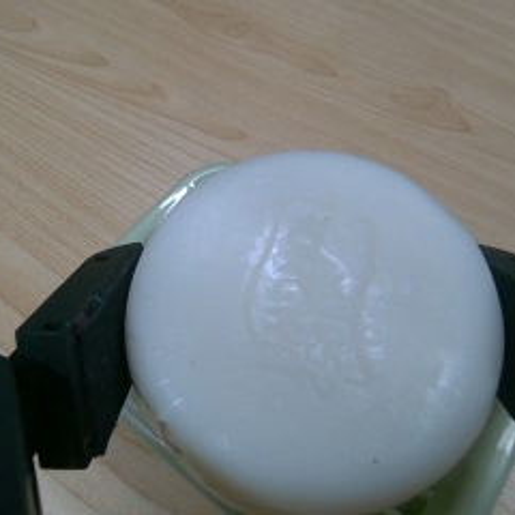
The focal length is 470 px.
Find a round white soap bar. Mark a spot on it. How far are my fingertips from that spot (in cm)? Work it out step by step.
Where the fingertips would meet: at (300, 284), depth ≈ 11.2 cm
Round white soap bar: at (316, 329), depth ≈ 7.1 cm
Ahead = object depth - fingertip depth = 7.1 - 11.2 = -4.1 cm
Right of the fingertips ≈ -0.1 cm
Down from the fingertips ≈ 0.4 cm
Total distance = sqrt(ahead^2 + right^2 + down^2) = sqrt((-4.1)^2 + (-0.1)^2 + 0.4^2) = 4.1 cm
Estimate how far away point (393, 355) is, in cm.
6.9
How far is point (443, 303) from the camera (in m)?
0.073
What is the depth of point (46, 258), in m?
0.176
